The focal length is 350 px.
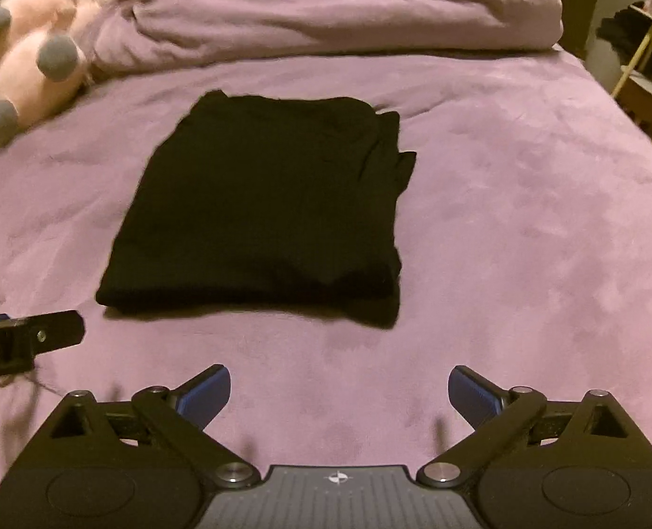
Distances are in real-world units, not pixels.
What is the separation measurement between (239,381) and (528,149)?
0.35m

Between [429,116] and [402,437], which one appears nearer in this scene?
[402,437]

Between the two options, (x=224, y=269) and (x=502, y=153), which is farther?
(x=502, y=153)

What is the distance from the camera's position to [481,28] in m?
0.44

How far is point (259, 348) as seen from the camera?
0.21 m

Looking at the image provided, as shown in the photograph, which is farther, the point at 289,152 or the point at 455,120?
the point at 455,120

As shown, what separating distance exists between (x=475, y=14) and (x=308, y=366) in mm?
575

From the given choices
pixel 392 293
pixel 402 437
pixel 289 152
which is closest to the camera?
pixel 402 437

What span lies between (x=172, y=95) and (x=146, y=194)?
0.979ft

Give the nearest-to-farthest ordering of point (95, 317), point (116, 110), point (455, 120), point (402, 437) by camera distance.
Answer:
point (402, 437), point (95, 317), point (455, 120), point (116, 110)

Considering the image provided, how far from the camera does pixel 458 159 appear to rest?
1.028 ft

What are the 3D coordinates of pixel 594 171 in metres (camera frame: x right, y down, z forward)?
(0.294, -0.109, 0.295)

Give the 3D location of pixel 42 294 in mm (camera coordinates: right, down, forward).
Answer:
(-268, 23, 252)

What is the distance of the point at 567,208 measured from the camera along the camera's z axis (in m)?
0.26

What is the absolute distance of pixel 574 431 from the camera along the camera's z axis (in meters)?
0.06

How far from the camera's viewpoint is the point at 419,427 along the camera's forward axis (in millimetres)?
168

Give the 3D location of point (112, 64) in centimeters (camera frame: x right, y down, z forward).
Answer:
(-47.1, -44.7, 57.5)

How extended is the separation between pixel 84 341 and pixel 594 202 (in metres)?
0.46

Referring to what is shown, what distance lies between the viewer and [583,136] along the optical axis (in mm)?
335

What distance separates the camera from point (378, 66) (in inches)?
18.28

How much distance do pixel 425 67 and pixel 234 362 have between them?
475 millimetres

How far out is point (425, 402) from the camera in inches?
6.96

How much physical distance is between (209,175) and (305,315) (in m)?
0.15
